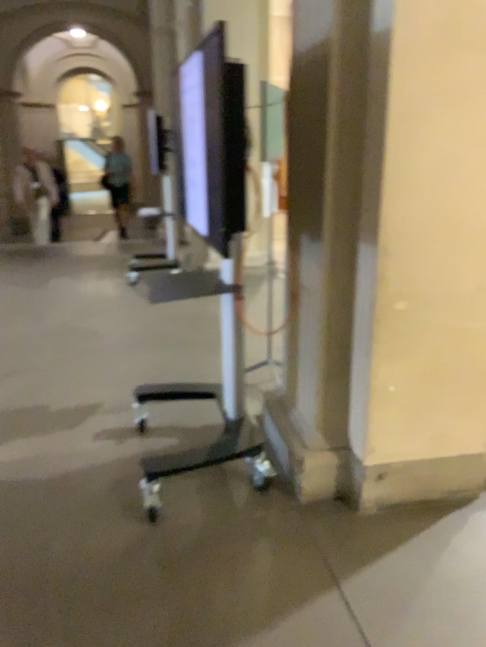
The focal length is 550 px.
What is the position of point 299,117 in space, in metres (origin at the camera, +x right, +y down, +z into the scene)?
(0.23, -0.83, 2.22)

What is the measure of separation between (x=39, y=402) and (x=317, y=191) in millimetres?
2157

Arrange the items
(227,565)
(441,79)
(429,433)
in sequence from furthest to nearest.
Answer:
1. (429,433)
2. (227,565)
3. (441,79)

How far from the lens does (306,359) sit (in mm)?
2411

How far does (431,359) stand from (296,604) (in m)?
1.05

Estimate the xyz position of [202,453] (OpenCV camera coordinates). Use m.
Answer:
(-0.18, 0.57, 2.43)

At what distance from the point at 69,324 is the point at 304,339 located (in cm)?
297

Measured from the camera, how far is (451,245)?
82.0 inches

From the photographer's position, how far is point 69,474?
8.54ft

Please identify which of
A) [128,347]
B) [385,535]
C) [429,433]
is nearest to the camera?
[385,535]

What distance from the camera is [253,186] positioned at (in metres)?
2.03

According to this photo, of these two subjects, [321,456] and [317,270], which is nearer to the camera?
[317,270]

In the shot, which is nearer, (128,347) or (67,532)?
(67,532)

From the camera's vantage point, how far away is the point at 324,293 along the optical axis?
2.25m

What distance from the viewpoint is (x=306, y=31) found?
2.14 m

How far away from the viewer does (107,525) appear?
2.25m

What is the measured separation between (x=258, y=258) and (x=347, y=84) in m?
1.27

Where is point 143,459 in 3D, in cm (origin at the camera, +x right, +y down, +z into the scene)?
(-46, 63, 258)

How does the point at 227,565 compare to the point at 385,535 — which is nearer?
the point at 227,565

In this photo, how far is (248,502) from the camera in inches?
94.5

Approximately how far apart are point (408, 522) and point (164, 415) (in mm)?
1503

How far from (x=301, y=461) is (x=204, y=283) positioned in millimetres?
980

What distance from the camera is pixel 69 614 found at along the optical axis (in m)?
1.83
